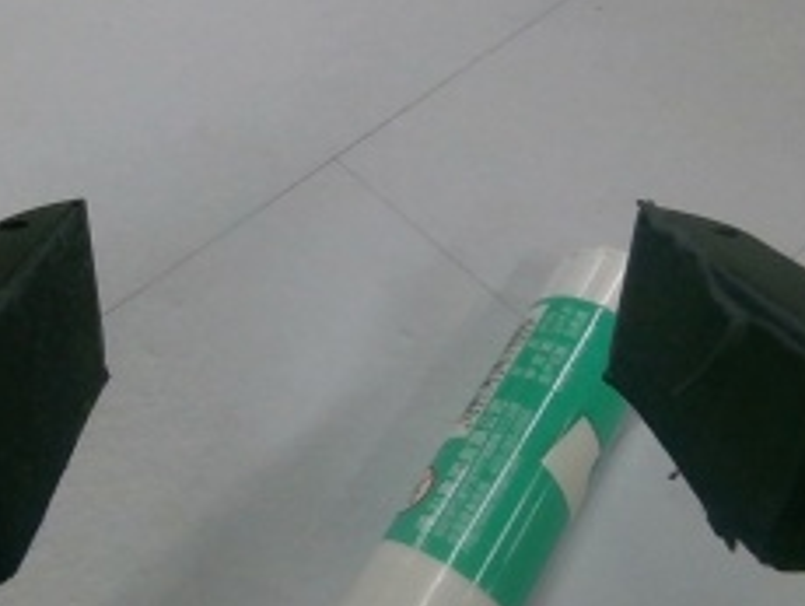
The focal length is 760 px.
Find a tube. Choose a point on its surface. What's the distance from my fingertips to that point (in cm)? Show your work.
Where the fingertips would meet: at (341, 293), depth ≈ 10.8 cm
Tube: at (495, 485), depth ≈ 12.1 cm
Forward = object depth - fingertip depth = 12.1 - 10.8 = 1.3 cm
Right of the fingertips ≈ 2.5 cm
Down from the fingertips ≈ 3.0 cm
Straight-line distance = √(forward² + right² + down²) = √(1.3² + 2.5² + 3.0²) = 4.1 cm
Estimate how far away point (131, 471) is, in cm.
14.7
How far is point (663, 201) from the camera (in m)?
0.178
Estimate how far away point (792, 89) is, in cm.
19.6
